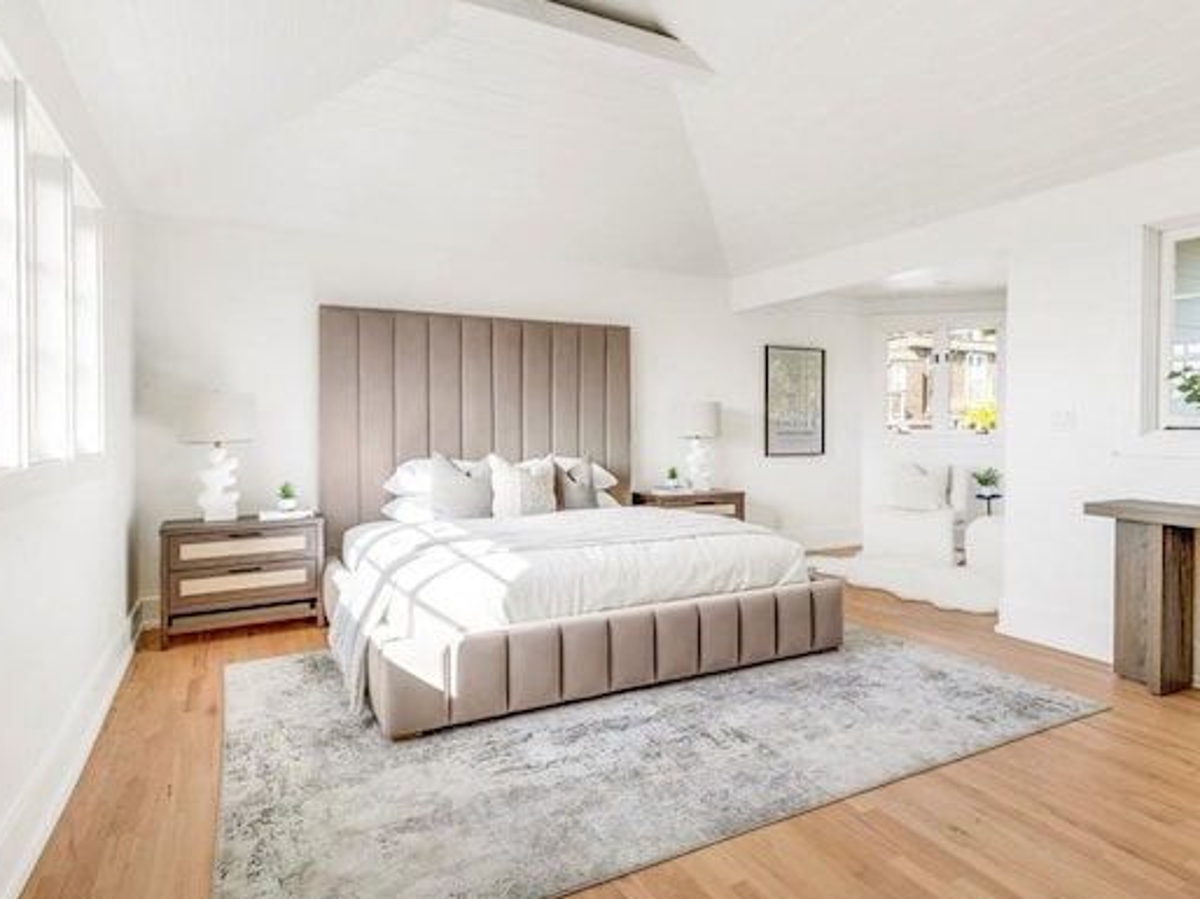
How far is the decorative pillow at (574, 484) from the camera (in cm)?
493.4
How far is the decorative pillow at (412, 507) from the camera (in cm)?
464.1
